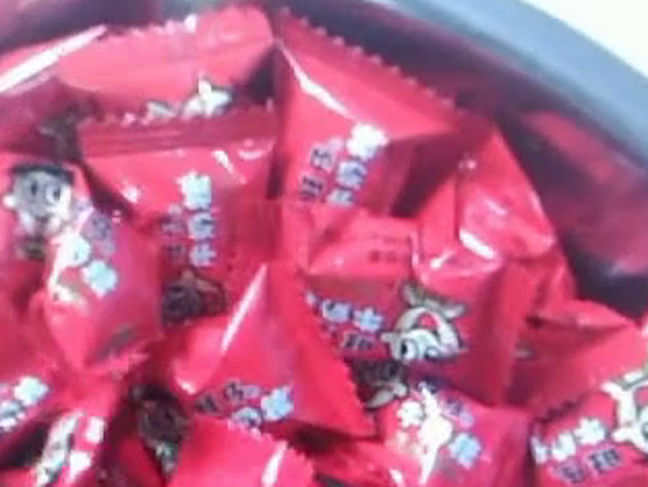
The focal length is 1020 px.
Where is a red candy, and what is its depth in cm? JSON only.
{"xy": [187, 177], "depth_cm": 14.9}
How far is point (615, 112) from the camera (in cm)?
13.4
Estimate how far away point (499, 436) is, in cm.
15.0
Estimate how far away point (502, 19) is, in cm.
13.7
